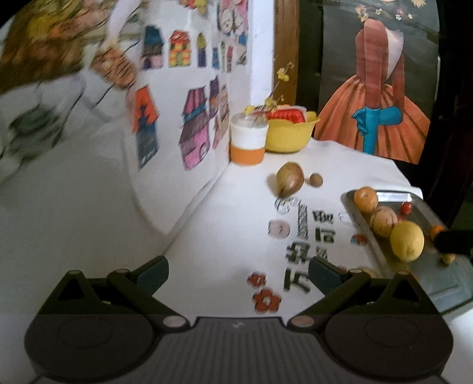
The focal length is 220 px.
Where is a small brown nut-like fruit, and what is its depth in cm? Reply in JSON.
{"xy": [315, 179], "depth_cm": 42.1}
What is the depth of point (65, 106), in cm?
10.2
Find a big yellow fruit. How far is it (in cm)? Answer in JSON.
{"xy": [406, 241], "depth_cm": 23.3}
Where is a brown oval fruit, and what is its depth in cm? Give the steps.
Position in the image: (290, 179)
Opposite edges: (289, 161), (291, 195)
Span in pixels = √((291 - 289)² + (195 - 161)²) = 34 px
Actual span ≈ 6.3 cm
Distance from the camera = focal length × actual span / span in pixels = 220 × 6.3 / 34 = 40.8 cm
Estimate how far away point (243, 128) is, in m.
0.441
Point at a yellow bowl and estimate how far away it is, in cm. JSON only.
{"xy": [291, 132], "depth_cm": 50.2}
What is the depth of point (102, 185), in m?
0.156
